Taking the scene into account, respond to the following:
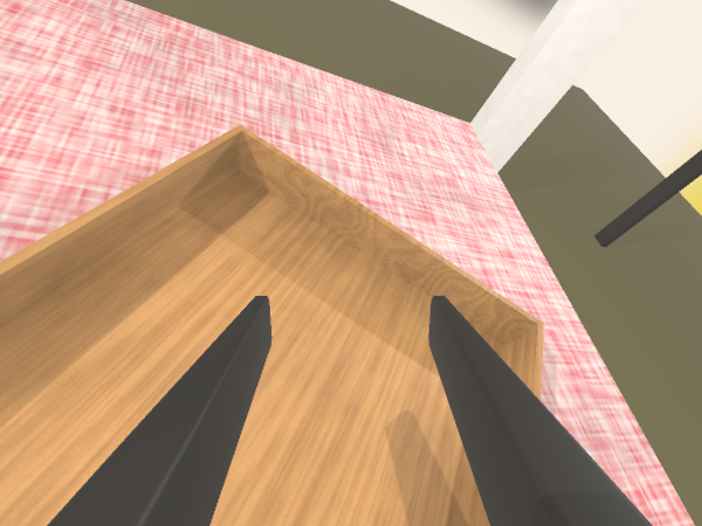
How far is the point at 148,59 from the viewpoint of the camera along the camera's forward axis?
12.25 inches

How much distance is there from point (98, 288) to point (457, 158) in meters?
0.352

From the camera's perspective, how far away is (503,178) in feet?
8.492

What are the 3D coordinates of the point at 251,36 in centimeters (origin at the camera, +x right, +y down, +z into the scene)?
(-58.5, -133.5, 238.5)

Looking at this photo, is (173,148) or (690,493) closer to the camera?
(173,148)

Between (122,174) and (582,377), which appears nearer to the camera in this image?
(122,174)

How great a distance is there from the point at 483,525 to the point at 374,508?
0.055 metres

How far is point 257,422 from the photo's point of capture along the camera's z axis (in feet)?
0.574

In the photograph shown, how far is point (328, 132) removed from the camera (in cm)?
35.2

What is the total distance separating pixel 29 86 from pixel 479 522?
34.5 centimetres

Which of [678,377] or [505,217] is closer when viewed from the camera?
[505,217]

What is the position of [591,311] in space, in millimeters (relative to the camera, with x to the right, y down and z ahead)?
(1207, 244, 2033)

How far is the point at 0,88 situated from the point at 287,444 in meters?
0.258

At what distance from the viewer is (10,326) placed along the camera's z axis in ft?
0.523

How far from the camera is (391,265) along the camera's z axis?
266 mm

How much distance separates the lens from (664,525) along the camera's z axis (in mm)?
235

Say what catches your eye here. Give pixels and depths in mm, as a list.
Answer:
- tray (325, 373): 203 mm

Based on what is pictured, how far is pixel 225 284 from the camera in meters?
0.211
